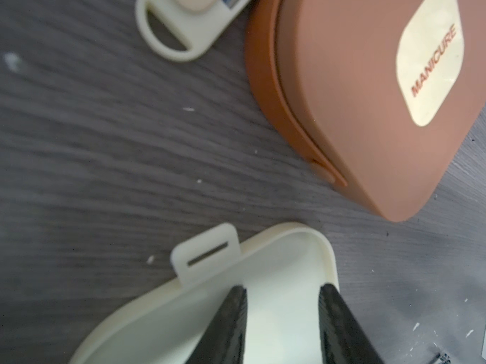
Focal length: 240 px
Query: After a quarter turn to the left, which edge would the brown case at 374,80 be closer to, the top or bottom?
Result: top
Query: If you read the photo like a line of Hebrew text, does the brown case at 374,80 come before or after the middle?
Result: before
